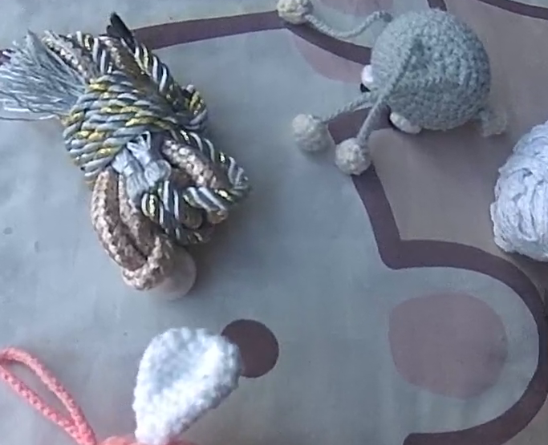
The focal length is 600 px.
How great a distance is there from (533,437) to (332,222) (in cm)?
13.1

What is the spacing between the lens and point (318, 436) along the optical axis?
0.207m

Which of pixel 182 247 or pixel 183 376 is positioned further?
pixel 182 247

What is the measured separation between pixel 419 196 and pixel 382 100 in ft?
0.167

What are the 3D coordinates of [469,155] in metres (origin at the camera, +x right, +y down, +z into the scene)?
(0.093, -0.036, 0.277)

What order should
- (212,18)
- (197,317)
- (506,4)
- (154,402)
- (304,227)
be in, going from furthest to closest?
(506,4) > (212,18) > (304,227) > (197,317) > (154,402)

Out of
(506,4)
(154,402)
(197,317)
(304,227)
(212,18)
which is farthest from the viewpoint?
(506,4)

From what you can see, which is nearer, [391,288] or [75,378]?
[75,378]

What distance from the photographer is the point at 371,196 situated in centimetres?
24.8

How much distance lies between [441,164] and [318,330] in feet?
0.337

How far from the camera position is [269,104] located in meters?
0.247

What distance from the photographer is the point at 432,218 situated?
255 millimetres

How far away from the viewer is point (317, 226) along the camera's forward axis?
23.4 centimetres

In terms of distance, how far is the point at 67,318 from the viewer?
19.3cm

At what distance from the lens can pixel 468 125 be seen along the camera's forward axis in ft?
0.930

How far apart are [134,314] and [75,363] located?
2.6cm

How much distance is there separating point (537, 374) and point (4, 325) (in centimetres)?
22.5

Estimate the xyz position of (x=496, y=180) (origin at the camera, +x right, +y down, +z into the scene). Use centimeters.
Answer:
(10.7, -2.5, 27.8)

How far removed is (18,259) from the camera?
19.4 cm

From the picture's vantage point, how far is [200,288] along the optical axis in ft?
0.691

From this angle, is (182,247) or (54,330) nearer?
(54,330)

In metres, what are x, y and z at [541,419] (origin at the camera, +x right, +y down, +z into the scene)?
(0.125, 0.080, 0.245)

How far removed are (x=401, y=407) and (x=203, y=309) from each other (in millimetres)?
86
